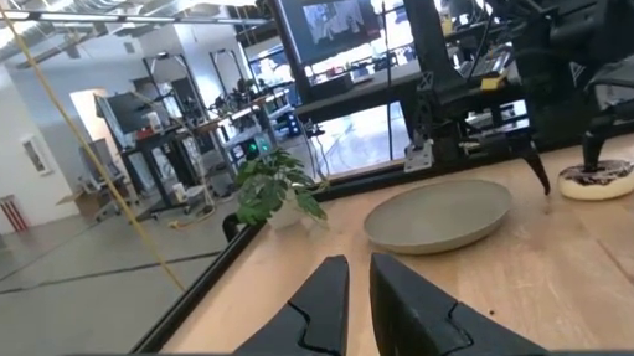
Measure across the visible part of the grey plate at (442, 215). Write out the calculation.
True size ≈ 18.8 cm
Edge pixels: (366, 232), (511, 203)
Size in pixels = sqrt((511 - 366)^2 + (232 - 203)^2) = 148 px
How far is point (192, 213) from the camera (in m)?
4.020
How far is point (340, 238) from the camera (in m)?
0.608
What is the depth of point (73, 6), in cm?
426.1
